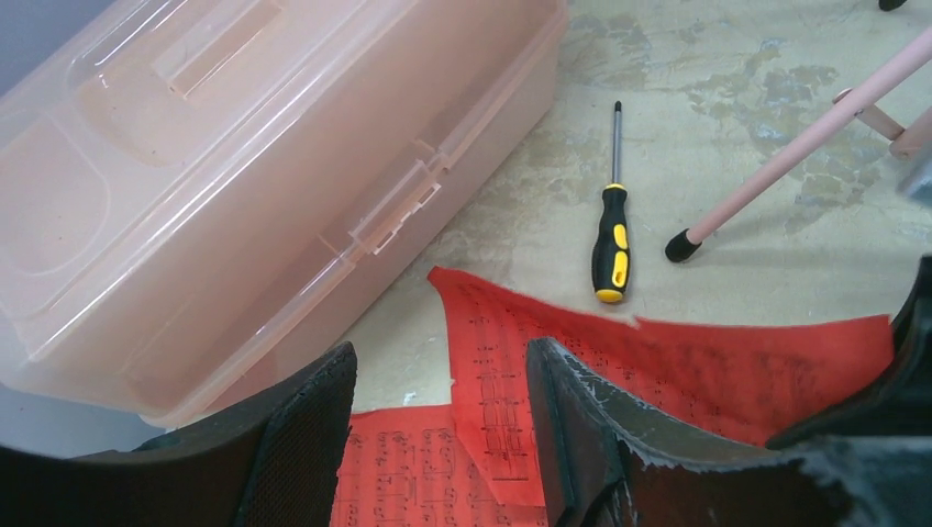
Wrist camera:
If the gripper moved a little to the left in this view, would it get closer to the screwdriver at pixel <612, 251>?
1. yes 2. no
Answer: 2
Suppose the image is mirrored across its horizontal midline. Is the screwdriver at pixel <612, 251> then right or left of centre?
1. right 2. left
Answer: 1
If you faced the camera, which of your ears, left or right, would be nearer to the box at pixel <251, 142>?
1. right 2. left
Answer: 1
